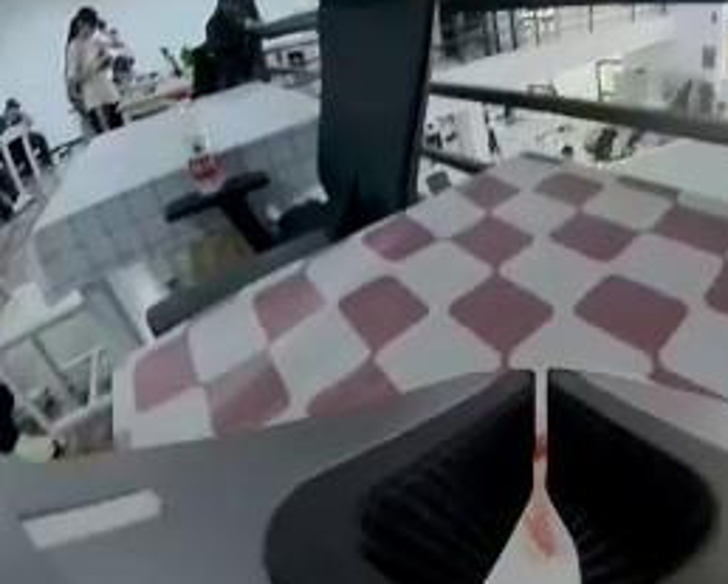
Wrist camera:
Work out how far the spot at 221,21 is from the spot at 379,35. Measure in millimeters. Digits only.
1933
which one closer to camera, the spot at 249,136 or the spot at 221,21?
spot at 249,136
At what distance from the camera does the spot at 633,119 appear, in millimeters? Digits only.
463
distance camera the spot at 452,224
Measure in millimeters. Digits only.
491
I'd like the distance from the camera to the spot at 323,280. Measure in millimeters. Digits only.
479
